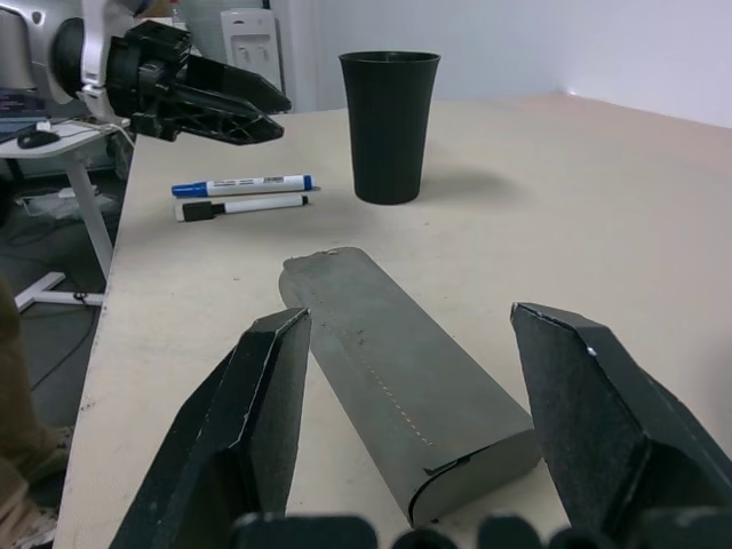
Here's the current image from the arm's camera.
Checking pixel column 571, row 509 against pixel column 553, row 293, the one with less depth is pixel column 571, row 509.
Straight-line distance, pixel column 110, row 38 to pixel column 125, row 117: 0.044 metres.
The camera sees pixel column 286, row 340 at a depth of 0.081 metres.
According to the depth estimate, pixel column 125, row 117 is 0.280 metres from the camera.
